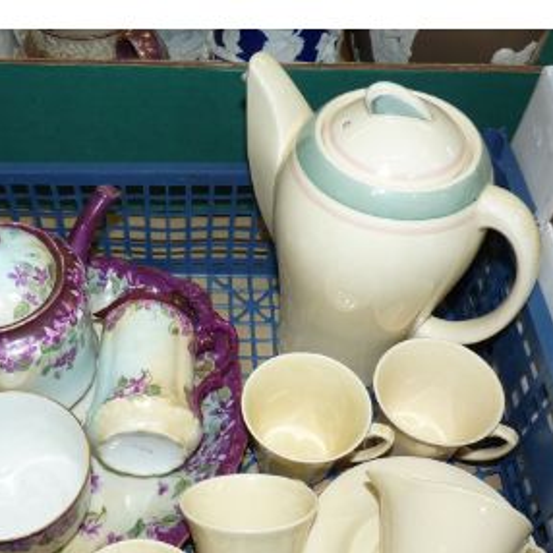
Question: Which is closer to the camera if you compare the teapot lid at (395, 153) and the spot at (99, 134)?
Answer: For the teapot lid at (395, 153) versus the spot at (99, 134), closer to the camera is the teapot lid at (395, 153).

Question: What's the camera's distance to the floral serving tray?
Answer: The distance between the lens and the floral serving tray is 64.5 centimetres.

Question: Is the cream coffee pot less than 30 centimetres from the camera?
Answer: no

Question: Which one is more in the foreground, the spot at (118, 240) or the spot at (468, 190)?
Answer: Of the two, the spot at (118, 240) and the spot at (468, 190), the one nearest the camera is the spot at (468, 190).

